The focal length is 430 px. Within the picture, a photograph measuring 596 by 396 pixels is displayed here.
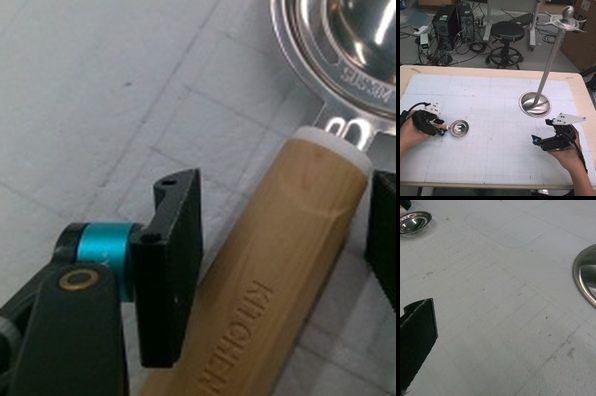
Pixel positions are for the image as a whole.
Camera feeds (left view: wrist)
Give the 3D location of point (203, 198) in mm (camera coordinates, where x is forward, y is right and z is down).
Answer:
(114, 2, 0)

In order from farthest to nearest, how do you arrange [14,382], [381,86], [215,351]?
[381,86]
[215,351]
[14,382]

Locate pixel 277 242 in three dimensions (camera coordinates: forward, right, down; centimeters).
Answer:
(9.0, 1.7, 0.9)

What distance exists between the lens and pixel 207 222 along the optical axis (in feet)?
0.37

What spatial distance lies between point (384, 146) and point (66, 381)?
3.78 inches

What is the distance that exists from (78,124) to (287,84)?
0.06m

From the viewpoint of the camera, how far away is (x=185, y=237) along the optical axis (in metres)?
0.08

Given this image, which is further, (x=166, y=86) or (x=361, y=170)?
(x=166, y=86)

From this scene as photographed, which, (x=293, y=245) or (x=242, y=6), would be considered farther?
(x=242, y=6)

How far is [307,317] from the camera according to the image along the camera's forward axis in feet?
0.34

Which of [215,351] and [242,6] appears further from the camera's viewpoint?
[242,6]

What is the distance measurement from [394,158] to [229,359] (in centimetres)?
6.7

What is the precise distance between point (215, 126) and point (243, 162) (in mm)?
13

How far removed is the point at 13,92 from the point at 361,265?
10.5 cm

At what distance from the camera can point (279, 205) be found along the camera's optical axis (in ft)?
0.30

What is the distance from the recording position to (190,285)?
88 mm

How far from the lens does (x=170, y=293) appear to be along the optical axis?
7.0 cm

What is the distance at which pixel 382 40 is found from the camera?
11.2 centimetres

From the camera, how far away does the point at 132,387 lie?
91mm

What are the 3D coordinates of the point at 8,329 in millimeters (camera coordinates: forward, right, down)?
(65, -27, 19)

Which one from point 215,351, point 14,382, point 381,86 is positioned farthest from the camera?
point 381,86

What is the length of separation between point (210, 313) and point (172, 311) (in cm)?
2.0

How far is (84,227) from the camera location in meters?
0.08
